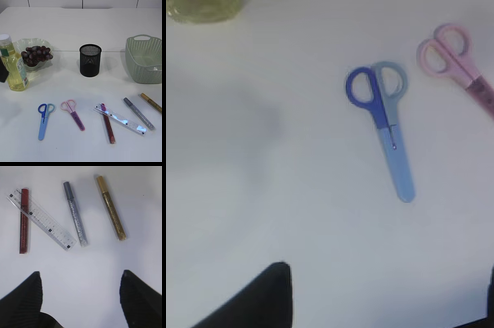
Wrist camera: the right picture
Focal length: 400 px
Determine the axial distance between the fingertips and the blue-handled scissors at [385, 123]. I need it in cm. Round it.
24 centimetres.
